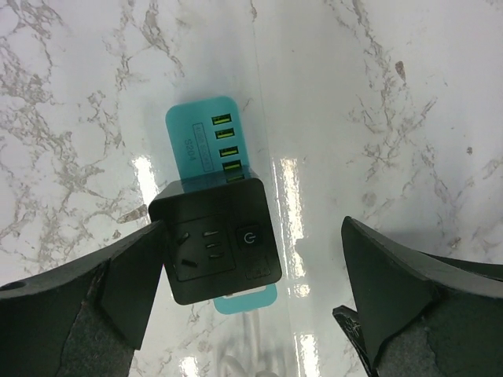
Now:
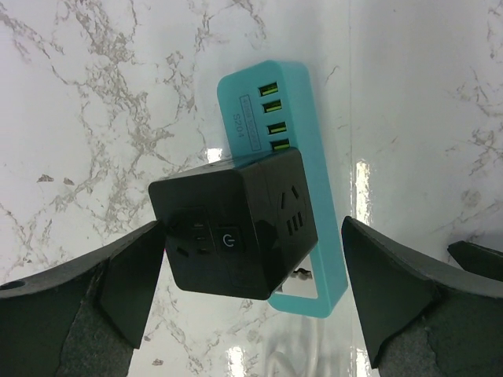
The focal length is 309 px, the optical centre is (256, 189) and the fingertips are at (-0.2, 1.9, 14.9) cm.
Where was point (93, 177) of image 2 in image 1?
[20, 220]
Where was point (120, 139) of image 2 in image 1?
[46, 179]
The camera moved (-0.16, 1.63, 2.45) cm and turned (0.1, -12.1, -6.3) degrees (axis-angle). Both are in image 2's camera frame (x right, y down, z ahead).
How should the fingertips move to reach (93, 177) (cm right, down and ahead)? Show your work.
Match in image 1: (20, 220)
Lens distortion: small
With the camera's turn undone = (20, 220) rotated by (-0.1, 12.1, 6.3) degrees = (108, 197)
Shift in y = 197 - 177 = 20 px
Pixels from centre = 197 - 189 = 8 px
Depth = (focal length * move down - pixels from centre * move ahead) / shift = (309 * 1.63 - 8 * 2.45) / 20 = (503.67 - 19.6) / 20 = 484.07 / 20 = 24.2 cm
Right of the camera = (x - centre x) * depth / focal length = (93 - 256) * 24.2 / 309 = -12.8 cm
Down from the camera = (y - centre y) * depth / focal length = (177 - 189) * 24.2 / 309 = -0.9 cm
From the fingertips = (right, down, depth) - fingertips = (-12.8, -0.9, 24.2) - (-0.2, 1.9, 14.9) = (-12.6, -2.8, 9.3) cm
Between the fingers? no
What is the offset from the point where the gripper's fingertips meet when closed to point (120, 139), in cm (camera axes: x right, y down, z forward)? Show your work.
Match in image 1: (46, 179)
Lens distortion: small
With the camera's turn undone = (46, 179) rotated by (-0.1, 12.1, 6.3) degrees = (132, 163)
Shift in y = 163 - 139 = 24 px
Pixels from centre = 163 - 189 = -26 px
Depth = (focal length * move down - pixels from centre * move ahead) / shift = (309 * 1.63 - (-26) * 2.45) / 24 = (503.67 - (-63.7)) / 24 = 567.37 / 24 = 23.6 cm
Right of the camera = (x - centre x) * depth / focal length = (120 - 256) * 23.6 / 309 = -10.4 cm
Down from the camera = (y - centre y) * depth / focal length = (139 - 189) * 23.6 / 309 = -3.8 cm
From the fingertips = (right, down, depth) - fingertips = (-10.4, -3.8, 23.6) - (-0.2, 1.9, 14.9) = (-10.2, -5.7, 8.7) cm
Between the fingers? no
